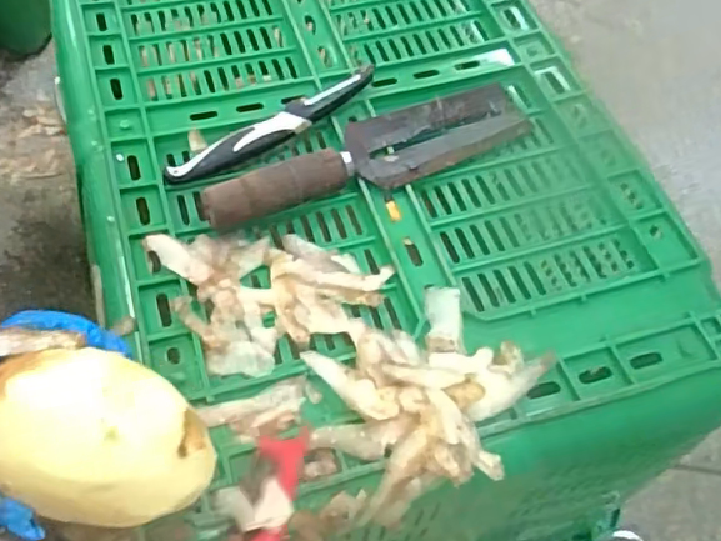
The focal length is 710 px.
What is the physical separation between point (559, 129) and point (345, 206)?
0.17 meters

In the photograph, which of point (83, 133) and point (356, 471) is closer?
point (356, 471)

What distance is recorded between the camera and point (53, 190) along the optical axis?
0.86 meters

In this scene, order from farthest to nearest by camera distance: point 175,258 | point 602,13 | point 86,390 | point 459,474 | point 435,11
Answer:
1. point 602,13
2. point 435,11
3. point 175,258
4. point 459,474
5. point 86,390

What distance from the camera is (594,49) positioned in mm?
1083

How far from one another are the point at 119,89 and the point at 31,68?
551mm

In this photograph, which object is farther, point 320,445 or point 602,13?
point 602,13

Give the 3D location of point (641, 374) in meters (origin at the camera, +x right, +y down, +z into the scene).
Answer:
(0.162, 0.060, 0.429)

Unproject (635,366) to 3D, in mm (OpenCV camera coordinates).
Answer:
(160, 56, 434)

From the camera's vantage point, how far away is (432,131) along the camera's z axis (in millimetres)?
518

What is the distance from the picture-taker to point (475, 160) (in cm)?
51.4

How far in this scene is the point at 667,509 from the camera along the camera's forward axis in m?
0.75

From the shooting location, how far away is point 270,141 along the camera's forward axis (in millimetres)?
489

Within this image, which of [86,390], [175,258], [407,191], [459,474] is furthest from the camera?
[407,191]

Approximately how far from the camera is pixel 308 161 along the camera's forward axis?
46.6cm

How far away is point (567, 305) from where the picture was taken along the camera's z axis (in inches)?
17.84

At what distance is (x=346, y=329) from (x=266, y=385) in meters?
0.06

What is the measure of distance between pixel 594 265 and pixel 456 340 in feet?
0.37

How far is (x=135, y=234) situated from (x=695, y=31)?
981mm

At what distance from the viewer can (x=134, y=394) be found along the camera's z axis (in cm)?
32.8

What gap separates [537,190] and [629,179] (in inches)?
2.40

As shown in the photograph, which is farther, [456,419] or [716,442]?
[716,442]

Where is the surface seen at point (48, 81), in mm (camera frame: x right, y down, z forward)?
(-436, -263, 951)
